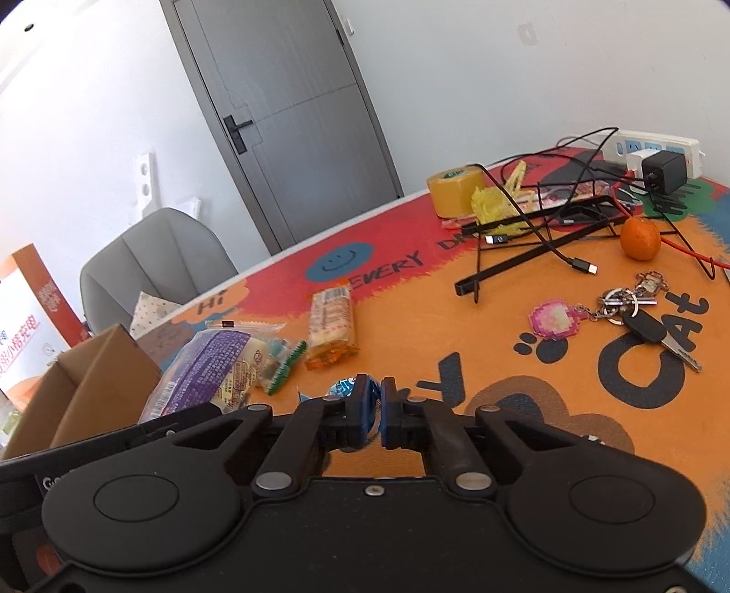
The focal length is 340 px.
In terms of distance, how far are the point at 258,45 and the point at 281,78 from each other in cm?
25.3

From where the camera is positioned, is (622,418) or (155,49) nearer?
(622,418)

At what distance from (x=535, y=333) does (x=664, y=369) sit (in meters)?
0.103

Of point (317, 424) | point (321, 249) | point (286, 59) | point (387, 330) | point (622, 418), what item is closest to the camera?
point (317, 424)

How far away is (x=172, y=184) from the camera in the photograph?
156.1cm

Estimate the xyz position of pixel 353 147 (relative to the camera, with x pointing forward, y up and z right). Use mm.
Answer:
(1801, 870, -122)

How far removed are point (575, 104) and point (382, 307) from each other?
2.033 feet

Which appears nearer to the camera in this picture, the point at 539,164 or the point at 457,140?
the point at 539,164

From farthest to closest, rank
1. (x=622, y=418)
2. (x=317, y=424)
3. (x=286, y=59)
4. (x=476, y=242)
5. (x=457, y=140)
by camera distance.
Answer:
(x=286, y=59) → (x=457, y=140) → (x=476, y=242) → (x=622, y=418) → (x=317, y=424)

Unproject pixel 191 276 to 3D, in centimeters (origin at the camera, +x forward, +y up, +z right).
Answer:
(90.8, 7.2, -54.3)

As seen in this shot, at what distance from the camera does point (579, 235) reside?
291 millimetres

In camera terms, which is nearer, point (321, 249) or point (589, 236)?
point (589, 236)

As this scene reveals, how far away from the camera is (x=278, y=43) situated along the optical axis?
1.391 meters

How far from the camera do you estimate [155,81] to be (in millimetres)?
1260

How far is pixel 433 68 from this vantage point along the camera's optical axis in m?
0.951

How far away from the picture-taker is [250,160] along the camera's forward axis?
1.660 metres

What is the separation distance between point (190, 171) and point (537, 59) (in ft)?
5.623

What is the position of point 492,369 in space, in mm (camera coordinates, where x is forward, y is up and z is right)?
(221, -47, 81)

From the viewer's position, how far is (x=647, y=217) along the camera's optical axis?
287 mm

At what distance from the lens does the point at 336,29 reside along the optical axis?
1.435 m

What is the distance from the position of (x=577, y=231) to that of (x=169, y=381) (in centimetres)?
36.0

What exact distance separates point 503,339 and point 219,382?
0.194 m

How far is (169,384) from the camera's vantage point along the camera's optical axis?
0.161 meters
